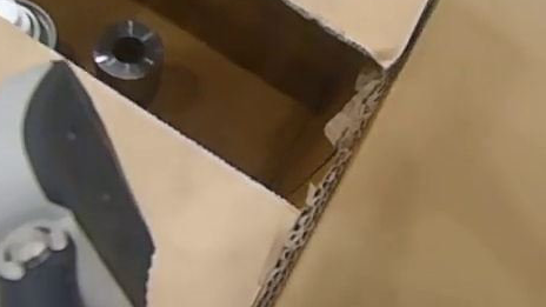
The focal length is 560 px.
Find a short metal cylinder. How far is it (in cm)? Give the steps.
Position in the image: (130, 53)
Edge pixels: (98, 39), (160, 75)
Size in the image = √((160 − 98)² + (75 − 39)²) = 72 px
Physical size ≈ 4.0 cm
Depth = focal length × physical size ÷ size in the image = 560 × 4.0 ÷ 72 = 31.1 cm
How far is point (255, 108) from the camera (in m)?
0.39
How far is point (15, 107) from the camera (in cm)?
8.8
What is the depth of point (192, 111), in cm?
37.2
